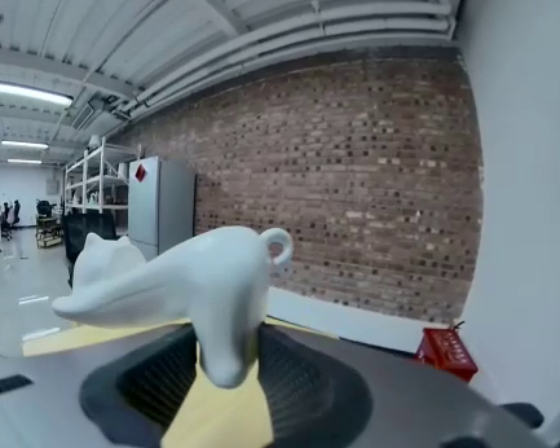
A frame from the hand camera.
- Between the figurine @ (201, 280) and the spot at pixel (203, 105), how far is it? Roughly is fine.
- 2.4 m.
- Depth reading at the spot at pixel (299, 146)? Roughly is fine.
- 1.6 m.
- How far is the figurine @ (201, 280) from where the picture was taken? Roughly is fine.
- 0.1 m.
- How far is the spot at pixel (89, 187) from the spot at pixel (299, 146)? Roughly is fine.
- 3.5 m.
